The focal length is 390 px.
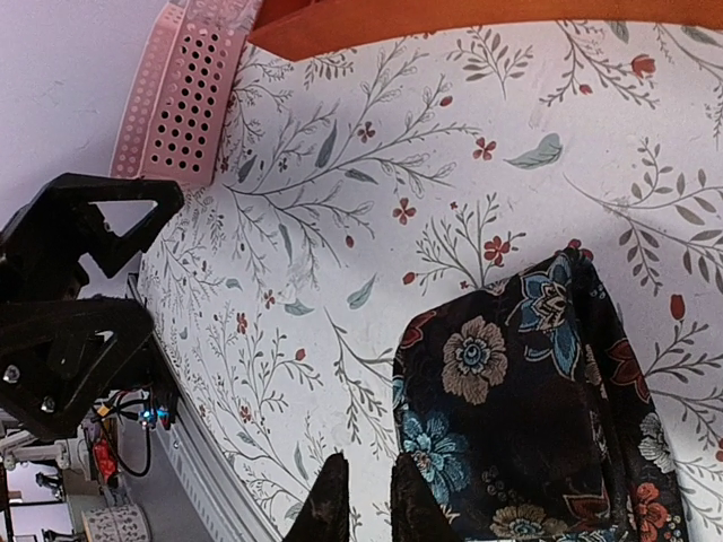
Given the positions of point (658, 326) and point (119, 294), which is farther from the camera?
point (119, 294)

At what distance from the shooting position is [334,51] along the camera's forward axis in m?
0.260

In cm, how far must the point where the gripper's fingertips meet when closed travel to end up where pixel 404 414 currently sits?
3.1

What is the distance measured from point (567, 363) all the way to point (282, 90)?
1.000 feet

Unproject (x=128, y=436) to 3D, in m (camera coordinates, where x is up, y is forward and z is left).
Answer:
(-0.321, 0.596, 0.449)

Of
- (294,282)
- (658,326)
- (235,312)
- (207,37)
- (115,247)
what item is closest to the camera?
(658,326)

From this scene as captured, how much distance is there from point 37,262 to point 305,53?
242 millimetres

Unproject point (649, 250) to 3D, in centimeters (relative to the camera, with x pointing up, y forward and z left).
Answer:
(0.7, 12.0, -11.0)

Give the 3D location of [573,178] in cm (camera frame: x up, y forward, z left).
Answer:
(3.8, 14.4, -8.9)

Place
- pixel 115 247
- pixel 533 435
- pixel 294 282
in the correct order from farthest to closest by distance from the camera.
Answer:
pixel 294 282
pixel 115 247
pixel 533 435

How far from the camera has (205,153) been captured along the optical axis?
0.365 m

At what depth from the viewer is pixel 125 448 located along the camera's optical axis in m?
0.611

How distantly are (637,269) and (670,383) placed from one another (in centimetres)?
4.6

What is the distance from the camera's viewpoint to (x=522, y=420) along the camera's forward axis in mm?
92

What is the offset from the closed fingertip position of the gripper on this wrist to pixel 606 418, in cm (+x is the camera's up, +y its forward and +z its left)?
(-0.4, 2.5, -9.0)

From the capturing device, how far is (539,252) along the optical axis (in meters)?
0.153

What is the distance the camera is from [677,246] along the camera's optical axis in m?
0.112

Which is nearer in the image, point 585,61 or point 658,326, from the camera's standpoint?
point 658,326

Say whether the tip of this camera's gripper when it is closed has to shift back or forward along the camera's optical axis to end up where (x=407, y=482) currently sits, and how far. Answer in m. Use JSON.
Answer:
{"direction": "back", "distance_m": 0.019}

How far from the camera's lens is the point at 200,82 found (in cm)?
34.8

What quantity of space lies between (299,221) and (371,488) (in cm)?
21.3

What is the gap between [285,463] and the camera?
257mm

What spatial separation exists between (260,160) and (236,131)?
2.83 inches

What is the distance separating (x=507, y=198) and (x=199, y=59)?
349 mm

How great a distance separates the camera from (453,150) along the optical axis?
0.186m

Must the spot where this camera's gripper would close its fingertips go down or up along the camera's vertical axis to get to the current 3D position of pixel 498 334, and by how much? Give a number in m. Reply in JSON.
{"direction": "up", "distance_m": 0.033}
